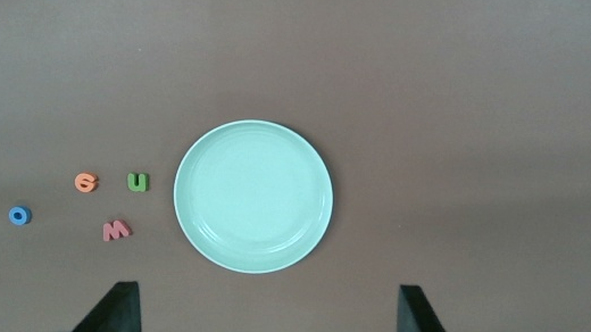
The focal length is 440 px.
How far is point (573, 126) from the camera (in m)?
0.54
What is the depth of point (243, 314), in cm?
60.0
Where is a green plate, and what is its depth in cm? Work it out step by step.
Pixel: (254, 194)
Opposite edges: (197, 141), (309, 252)
Span in the image = √((309 − 197)² + (252 − 141)²) = 158 px
Physical span ≈ 19.8 cm
Distance from the camera = focal length × physical span ÷ span in the image = 440 × 19.8 ÷ 158 = 55.1 cm
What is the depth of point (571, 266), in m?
0.57
